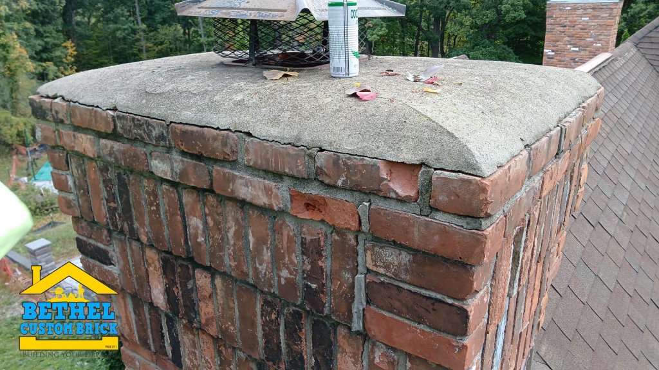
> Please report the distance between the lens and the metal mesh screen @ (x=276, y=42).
142.6 centimetres
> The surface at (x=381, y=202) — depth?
93.9 centimetres
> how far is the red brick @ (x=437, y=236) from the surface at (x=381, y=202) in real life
9.9 centimetres
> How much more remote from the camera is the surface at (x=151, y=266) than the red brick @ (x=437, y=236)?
39.3 centimetres
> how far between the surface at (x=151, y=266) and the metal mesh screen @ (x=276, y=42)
56.8 centimetres
